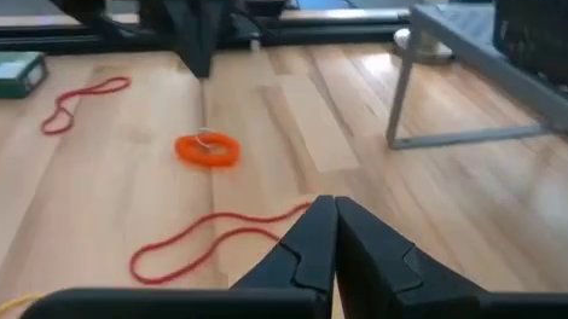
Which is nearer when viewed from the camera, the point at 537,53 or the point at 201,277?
the point at 537,53

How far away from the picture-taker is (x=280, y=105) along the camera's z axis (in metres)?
0.448

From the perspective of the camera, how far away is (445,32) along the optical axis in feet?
0.892

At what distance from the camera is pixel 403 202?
0.323 meters

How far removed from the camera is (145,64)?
20.75 inches

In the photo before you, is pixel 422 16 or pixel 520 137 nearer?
pixel 422 16

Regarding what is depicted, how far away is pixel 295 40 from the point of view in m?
0.600

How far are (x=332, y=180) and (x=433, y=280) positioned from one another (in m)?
0.282

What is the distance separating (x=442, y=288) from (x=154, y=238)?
0.846ft

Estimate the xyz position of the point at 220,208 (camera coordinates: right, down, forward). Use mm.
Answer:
(-49, 38, 313)

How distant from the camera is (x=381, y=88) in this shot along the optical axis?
491 millimetres

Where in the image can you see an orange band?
(207, 150)

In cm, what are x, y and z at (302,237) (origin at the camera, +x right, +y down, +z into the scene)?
(0.4, 1.5, 7.8)

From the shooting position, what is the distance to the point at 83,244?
28.1 cm

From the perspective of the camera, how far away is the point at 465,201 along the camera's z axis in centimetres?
32.5

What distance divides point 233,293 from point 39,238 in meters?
0.300

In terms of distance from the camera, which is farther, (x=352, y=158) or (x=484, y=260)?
(x=352, y=158)

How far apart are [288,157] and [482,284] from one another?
0.190 m
